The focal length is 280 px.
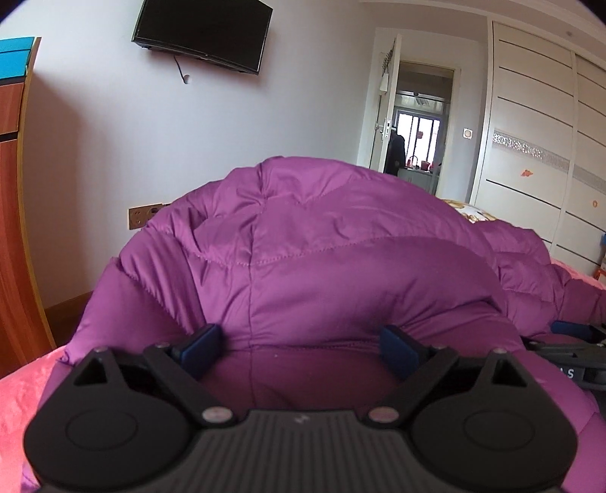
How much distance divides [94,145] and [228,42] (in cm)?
72.3

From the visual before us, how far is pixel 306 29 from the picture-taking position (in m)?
1.380

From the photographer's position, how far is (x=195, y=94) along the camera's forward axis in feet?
3.356

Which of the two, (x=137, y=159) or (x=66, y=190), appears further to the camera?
(x=137, y=159)

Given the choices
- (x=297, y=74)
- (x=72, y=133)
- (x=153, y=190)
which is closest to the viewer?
(x=72, y=133)

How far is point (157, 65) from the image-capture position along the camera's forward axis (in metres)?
0.797

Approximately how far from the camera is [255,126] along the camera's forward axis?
1.414 meters

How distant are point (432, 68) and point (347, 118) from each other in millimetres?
1129

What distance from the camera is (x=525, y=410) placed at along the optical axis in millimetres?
49

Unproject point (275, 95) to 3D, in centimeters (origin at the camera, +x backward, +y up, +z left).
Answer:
(-144.0, 100.8, 14.1)

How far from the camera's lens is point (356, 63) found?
2026mm

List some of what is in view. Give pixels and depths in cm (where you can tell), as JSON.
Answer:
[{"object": "open doorway", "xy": [412, 125], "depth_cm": 269.6}, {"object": "wooden cabinet", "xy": [14, 227]}, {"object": "wall TV", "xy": [200, 34], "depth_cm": 80.4}]

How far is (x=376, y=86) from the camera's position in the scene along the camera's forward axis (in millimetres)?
2276

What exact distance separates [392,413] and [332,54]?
234.6cm

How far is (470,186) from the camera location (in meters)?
2.017

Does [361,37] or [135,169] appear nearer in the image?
[135,169]

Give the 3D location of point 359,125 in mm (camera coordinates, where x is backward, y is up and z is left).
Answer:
(-2442, 1362, -573)

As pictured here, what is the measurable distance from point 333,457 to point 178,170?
128.9cm
